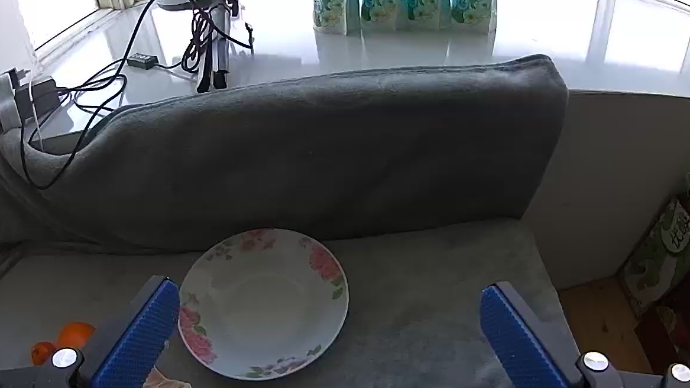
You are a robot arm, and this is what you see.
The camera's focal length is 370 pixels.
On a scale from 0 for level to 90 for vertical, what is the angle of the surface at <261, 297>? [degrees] 4
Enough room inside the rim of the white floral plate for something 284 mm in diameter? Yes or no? No.
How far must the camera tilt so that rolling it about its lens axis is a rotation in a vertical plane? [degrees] 44
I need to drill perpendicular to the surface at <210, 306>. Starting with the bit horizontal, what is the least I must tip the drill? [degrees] 62
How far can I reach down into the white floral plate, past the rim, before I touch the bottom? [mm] 25
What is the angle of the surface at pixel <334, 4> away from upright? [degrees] 1
